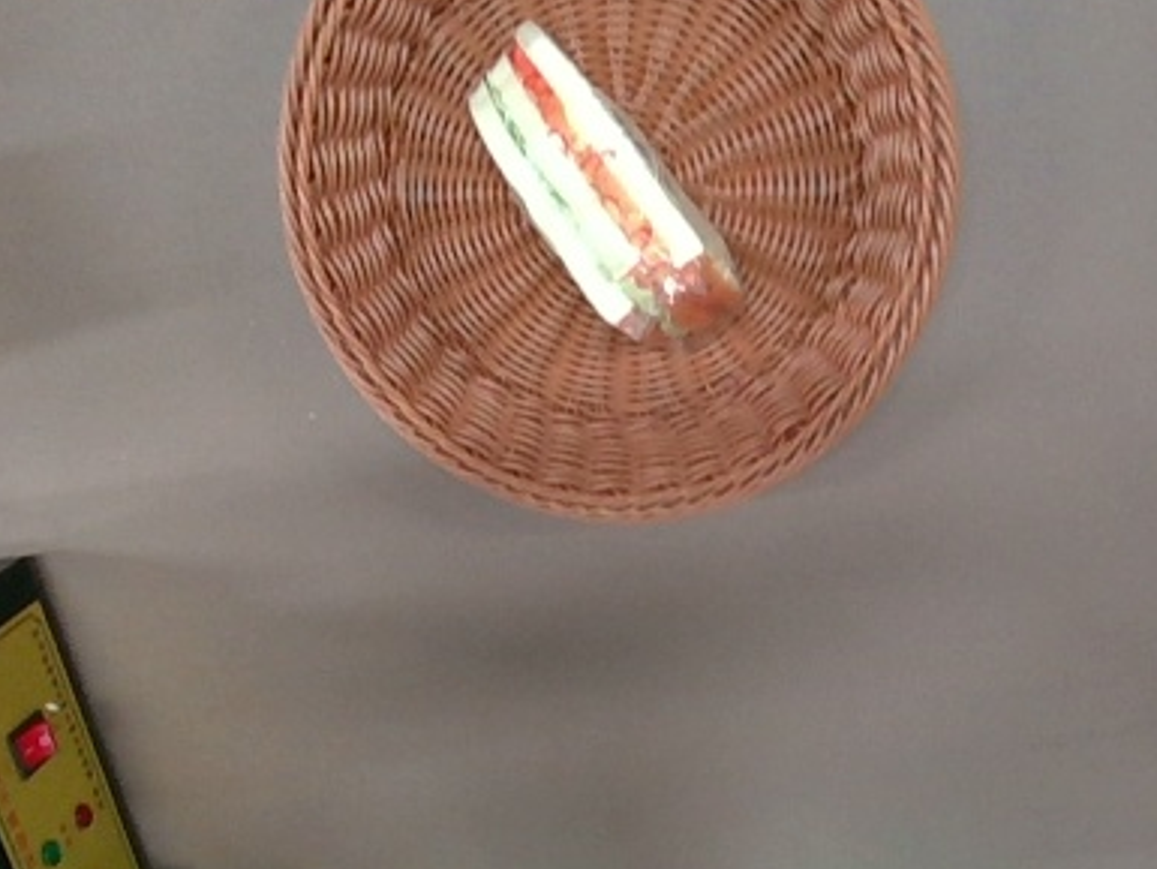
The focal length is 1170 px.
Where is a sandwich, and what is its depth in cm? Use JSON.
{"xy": [599, 187], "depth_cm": 45.6}
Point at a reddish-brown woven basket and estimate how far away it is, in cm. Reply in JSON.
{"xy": [419, 314], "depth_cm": 56.1}
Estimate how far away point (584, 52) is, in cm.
51.9
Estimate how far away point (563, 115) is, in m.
0.47
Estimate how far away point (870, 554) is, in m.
0.62
